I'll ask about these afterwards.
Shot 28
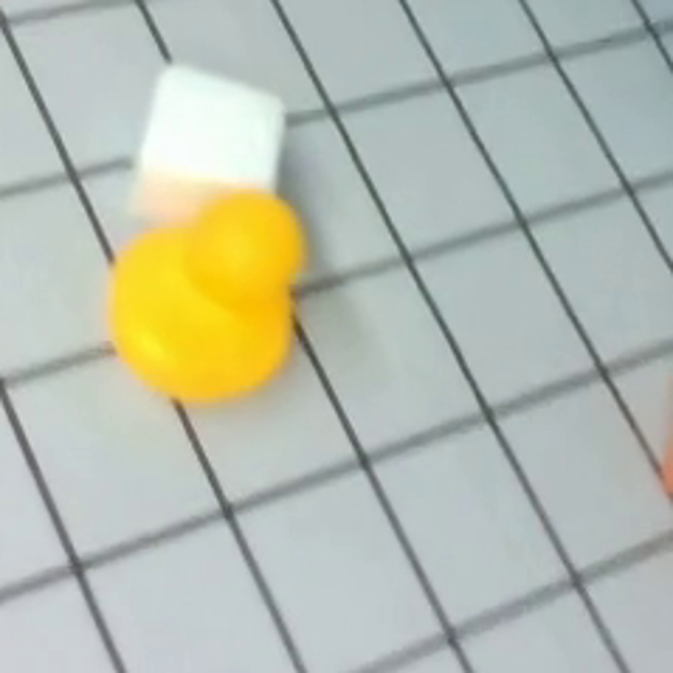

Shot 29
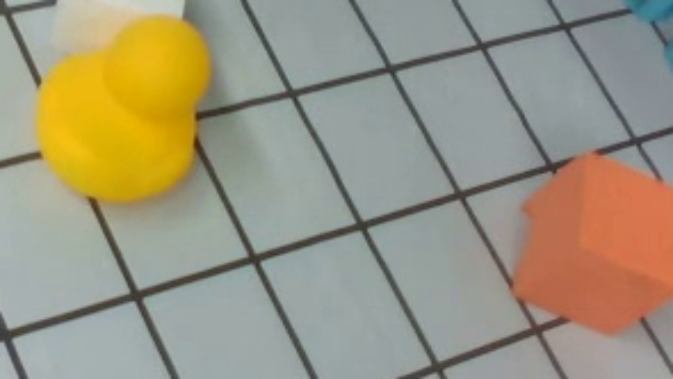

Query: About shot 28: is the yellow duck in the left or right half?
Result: Left.
